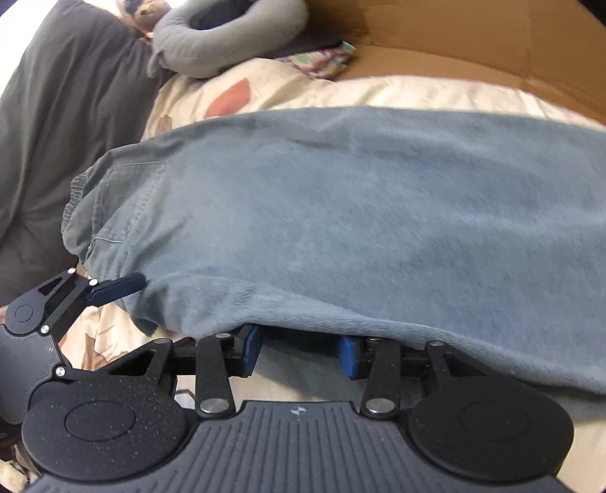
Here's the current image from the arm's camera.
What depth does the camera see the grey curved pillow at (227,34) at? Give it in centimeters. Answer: 30.6 centimeters
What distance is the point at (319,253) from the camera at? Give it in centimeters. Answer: 21.5 centimeters
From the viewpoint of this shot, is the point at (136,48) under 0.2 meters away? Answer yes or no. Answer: no
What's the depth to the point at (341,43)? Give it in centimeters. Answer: 35.8 centimeters
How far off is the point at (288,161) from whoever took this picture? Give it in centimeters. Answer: 26.8 centimeters
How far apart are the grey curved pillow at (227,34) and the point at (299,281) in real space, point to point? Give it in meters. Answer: 0.379 meters
